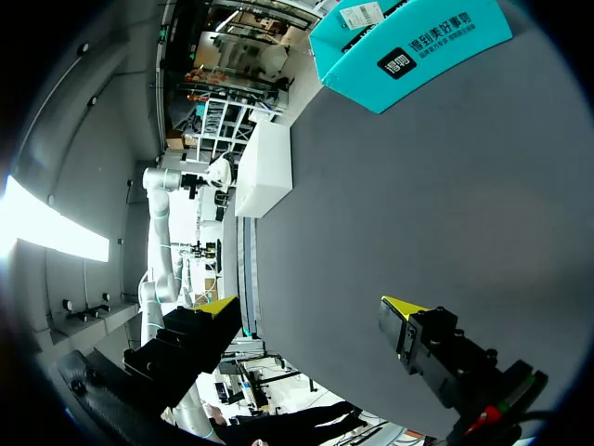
please estimate depth for the spot at <436, 205>
No need to be exact.
about 260 mm

What's the distance from my viewpoint to the spot at <199, 281>? No need to be exact.
about 3939 mm

Depth to the spot at <223, 242>, please. No need to be exact.
about 2468 mm

How far is the spot at <254, 245> from where the picture was taken? No need to be exact.
about 1078 mm

Is it the spot at <294, 380> or the spot at <383, 152> that's farther from the camera?
the spot at <294, 380>

